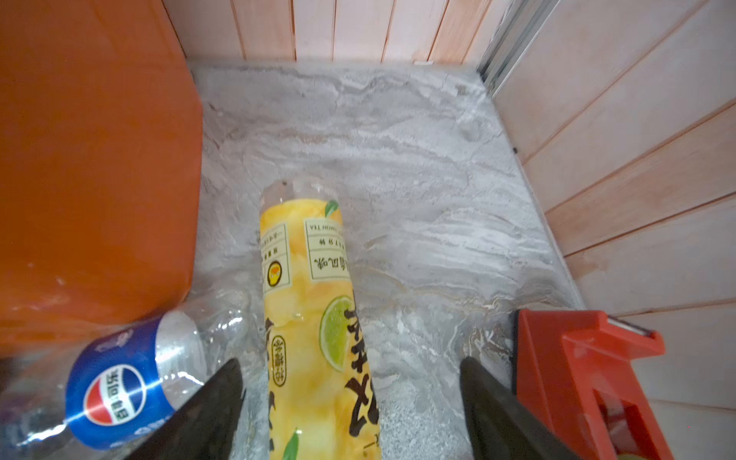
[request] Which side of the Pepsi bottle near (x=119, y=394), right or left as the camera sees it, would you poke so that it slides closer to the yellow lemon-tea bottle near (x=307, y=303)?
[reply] left
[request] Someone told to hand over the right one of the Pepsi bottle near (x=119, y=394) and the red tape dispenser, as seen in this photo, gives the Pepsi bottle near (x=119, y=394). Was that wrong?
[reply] yes
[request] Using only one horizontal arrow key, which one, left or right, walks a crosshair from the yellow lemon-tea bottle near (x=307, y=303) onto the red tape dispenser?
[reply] right
